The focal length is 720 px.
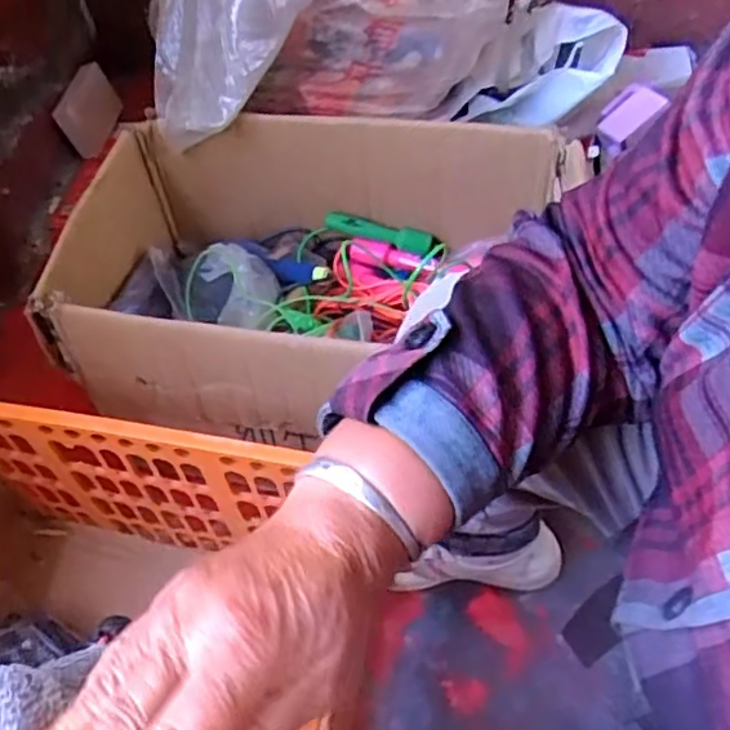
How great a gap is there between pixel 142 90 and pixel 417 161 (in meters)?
0.872

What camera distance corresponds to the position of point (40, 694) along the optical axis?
266 millimetres

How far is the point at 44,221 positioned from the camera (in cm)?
123.8

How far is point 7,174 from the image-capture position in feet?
3.768

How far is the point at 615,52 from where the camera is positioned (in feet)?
3.306

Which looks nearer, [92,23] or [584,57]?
[584,57]

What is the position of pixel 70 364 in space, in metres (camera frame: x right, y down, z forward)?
(-0.324, -0.001, 0.758)

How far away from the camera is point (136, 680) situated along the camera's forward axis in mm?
236

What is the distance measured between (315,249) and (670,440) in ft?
2.289

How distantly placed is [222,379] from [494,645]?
404 millimetres

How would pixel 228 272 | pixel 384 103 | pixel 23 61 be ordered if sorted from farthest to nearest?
pixel 23 61
pixel 384 103
pixel 228 272

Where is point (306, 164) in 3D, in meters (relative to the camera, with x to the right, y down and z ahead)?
(-0.075, -0.250, 0.878)

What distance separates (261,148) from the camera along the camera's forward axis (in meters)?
0.870

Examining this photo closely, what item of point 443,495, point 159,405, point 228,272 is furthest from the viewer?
point 228,272

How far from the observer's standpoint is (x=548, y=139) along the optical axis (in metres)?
0.769

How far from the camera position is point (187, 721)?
0.221 meters

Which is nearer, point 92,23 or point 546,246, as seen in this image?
point 546,246

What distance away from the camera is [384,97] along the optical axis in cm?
98.1

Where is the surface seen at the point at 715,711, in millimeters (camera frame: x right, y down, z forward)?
(131, 131, 290)

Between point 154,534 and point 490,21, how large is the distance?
2.590 feet

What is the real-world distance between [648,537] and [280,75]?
2.612 feet

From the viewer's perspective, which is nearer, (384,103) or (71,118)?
(384,103)

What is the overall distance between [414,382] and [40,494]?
62.8 centimetres
